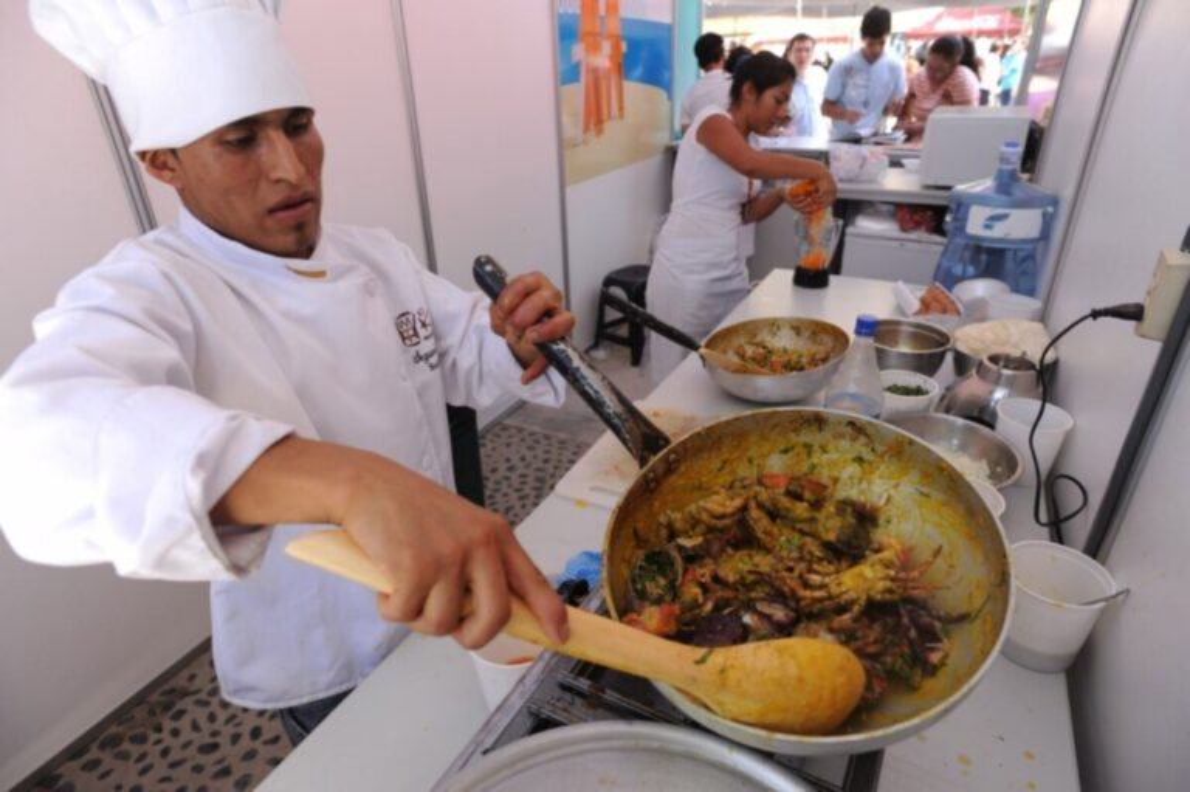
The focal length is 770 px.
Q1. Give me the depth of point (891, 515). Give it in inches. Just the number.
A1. 37.5

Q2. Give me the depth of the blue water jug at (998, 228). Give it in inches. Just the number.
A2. 77.1

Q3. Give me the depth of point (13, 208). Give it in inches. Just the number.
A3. 58.4

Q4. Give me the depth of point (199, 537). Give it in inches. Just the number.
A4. 24.3

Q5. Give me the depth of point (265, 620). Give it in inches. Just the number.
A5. 43.2

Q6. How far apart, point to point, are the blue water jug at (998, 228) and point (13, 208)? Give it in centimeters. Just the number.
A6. 220.2

